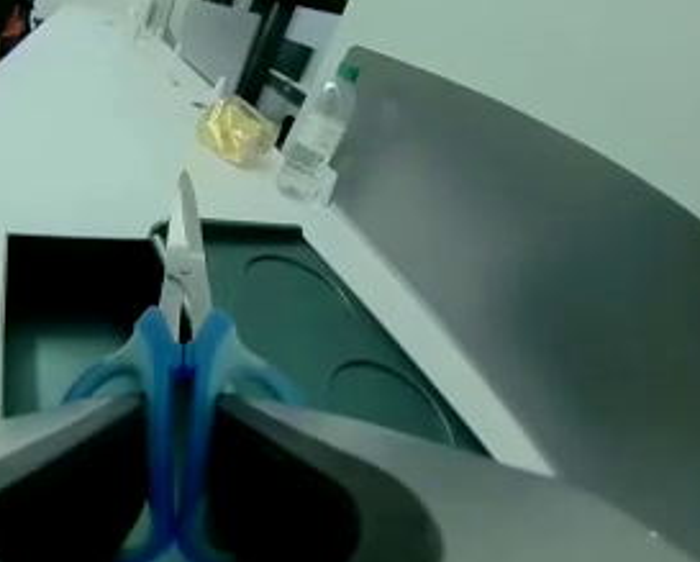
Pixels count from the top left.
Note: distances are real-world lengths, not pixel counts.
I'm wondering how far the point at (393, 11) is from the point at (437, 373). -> ~92.2 cm
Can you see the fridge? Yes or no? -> no
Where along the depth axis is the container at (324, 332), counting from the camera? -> ~26.5 cm
